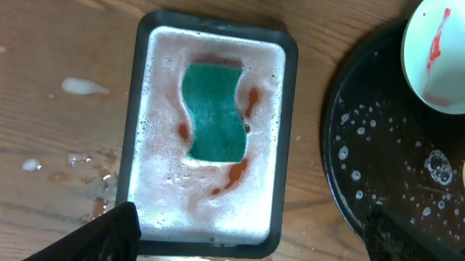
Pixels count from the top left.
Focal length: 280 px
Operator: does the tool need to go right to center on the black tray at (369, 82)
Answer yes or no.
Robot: yes
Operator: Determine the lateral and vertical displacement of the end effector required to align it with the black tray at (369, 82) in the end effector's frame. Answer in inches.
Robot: right by 6.5 inches, then down by 2.3 inches
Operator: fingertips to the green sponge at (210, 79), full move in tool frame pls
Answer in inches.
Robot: left by 2.0 inches, then down by 1.6 inches, then forward by 10.4 inches
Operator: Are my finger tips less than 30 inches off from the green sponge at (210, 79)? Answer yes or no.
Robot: yes
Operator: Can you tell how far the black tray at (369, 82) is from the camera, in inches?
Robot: about 15.7 inches
